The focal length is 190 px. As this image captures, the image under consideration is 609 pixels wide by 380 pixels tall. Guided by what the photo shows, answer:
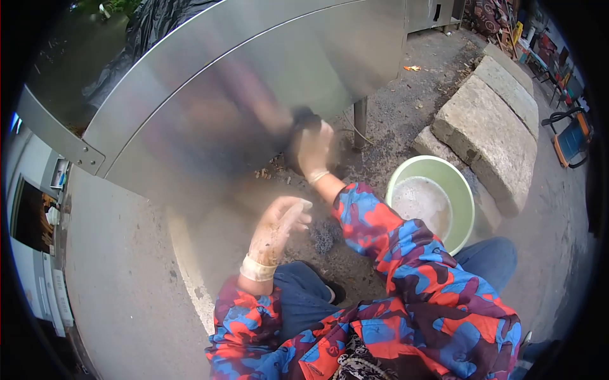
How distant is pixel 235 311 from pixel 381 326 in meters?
0.24

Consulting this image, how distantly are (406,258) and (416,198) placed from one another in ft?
1.40

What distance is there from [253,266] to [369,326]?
0.624ft

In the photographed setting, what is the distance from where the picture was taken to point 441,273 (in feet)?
0.58

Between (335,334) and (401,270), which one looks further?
(401,270)

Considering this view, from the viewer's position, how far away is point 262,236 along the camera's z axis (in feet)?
0.94

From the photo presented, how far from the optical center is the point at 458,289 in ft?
0.48

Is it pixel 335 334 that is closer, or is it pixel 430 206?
pixel 335 334

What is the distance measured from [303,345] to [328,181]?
1.050ft

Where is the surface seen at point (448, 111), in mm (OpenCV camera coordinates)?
(614, -330, 603)

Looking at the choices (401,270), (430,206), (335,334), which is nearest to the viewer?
(335,334)

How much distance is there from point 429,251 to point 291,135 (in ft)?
1.24

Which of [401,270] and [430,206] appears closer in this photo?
[401,270]

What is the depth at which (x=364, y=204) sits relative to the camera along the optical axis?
359 mm

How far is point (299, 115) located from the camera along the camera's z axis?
440 millimetres

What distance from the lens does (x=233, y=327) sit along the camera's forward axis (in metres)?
0.26

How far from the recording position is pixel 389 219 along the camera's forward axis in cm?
32.3

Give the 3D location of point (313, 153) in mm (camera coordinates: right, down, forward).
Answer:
(20, -76, 420)

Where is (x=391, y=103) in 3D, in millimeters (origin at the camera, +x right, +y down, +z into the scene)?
(502, -492, 957)

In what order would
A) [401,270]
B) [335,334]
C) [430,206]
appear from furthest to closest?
1. [430,206]
2. [401,270]
3. [335,334]

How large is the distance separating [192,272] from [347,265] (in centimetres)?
84.0

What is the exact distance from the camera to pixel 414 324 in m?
0.15

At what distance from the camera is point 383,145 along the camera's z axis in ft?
2.89
